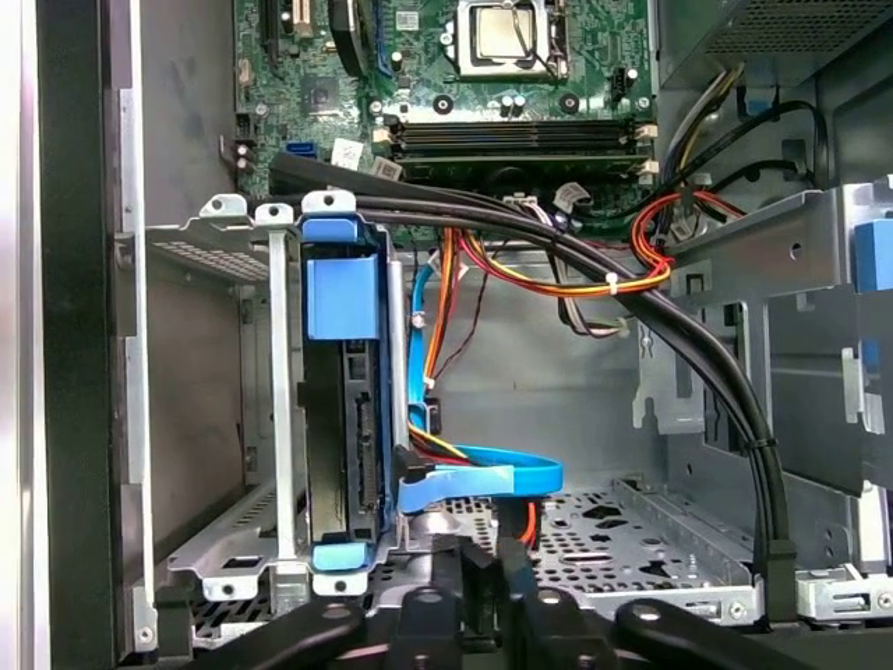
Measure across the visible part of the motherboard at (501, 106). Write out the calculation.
Real size ≈ 24.3 cm
Endpoints: (236, 106), (653, 106)
Size in pixels = 653 − 236 = 417 px
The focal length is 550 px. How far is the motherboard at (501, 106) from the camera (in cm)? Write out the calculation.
Depth = focal length × real size / size in pixels = 550 × 24.3 / 417 = 32.1 cm
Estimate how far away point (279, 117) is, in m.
0.317
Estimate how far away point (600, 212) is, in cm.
32.3
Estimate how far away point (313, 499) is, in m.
0.180
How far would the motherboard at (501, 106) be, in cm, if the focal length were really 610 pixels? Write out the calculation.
Depth = focal length × real size / size in pixels = 610 × 24.3 / 417 = 35.5 cm
